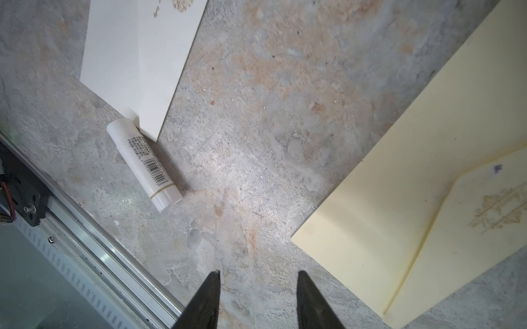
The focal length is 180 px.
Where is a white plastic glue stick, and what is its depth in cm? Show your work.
Position in the image: (141, 160)
Edge pixels: (115, 120), (171, 204)
Size in the image = sqrt((171 - 115)**2 + (204 - 120)**2) = 101 px
True size ~ 9.0 cm
Distance = focal length * true size / size in the image = 180 * 9.0 / 101 = 16.0 cm
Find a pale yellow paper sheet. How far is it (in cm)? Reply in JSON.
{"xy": [462, 125], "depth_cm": 11.4}
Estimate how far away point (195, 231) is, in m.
0.199
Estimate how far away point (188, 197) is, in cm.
19.2
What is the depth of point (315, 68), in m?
0.132
